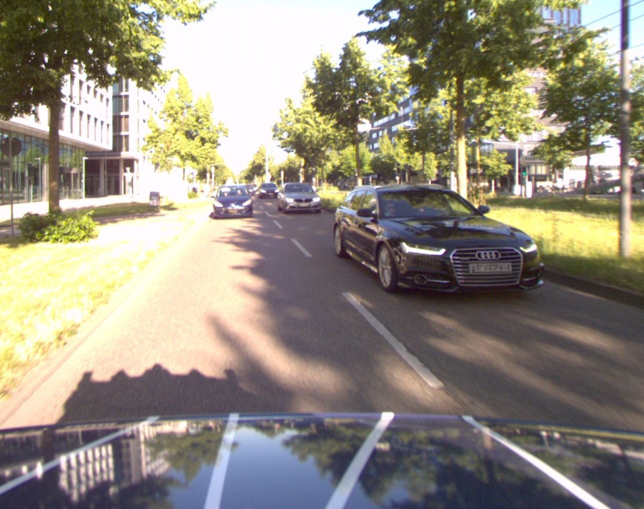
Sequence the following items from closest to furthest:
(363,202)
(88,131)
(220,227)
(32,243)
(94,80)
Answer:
1. (363,202)
2. (32,243)
3. (94,80)
4. (220,227)
5. (88,131)

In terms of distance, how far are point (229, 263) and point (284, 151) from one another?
31.6 meters

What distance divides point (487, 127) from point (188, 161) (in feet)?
77.1

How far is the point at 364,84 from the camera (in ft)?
69.7

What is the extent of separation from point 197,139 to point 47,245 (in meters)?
27.9

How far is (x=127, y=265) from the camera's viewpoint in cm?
843

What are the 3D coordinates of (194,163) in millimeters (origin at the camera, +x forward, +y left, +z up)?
(37468, 11217, 7836)

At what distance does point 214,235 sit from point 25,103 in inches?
262

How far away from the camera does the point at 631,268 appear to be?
7894mm

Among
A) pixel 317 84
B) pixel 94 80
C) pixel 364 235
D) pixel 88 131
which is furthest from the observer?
pixel 88 131

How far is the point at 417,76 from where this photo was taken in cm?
1462

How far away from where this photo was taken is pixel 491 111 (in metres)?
33.5

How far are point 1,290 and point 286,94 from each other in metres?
37.6

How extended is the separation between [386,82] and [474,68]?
1161 centimetres

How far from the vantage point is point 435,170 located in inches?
2809

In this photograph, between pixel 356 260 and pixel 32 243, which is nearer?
pixel 356 260

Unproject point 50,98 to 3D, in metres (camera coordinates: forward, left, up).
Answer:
(10.04, 6.89, 3.88)

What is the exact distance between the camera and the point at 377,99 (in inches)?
805

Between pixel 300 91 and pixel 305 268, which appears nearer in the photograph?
pixel 305 268

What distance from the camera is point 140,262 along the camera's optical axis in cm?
870

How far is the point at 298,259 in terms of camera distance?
9.88m

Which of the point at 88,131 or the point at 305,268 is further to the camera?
the point at 88,131

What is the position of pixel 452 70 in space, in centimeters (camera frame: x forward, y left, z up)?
(1119, -302, 444)
